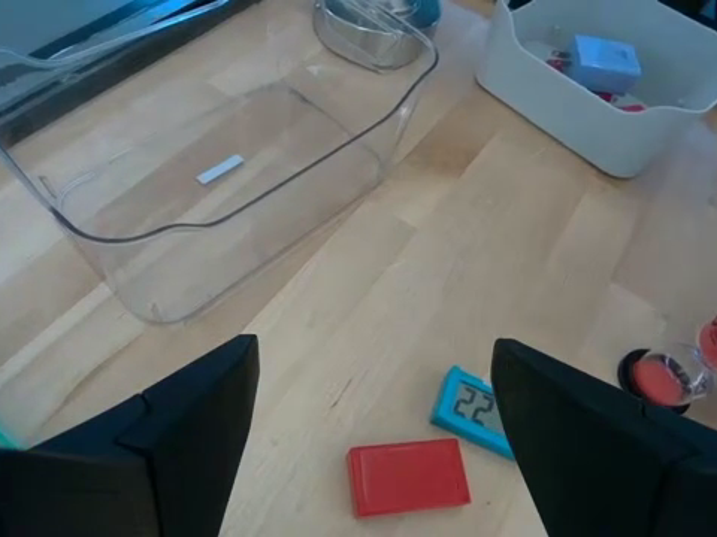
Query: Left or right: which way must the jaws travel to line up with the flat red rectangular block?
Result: right
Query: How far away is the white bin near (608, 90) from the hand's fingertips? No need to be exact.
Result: about 44cm
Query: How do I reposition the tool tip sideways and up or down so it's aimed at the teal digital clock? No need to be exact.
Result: 8cm right / 12cm down
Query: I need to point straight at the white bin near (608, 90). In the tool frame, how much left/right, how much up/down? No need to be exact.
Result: 24cm right / 6cm up
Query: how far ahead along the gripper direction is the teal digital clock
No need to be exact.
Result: about 15cm
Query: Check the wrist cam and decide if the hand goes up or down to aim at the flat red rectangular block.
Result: down
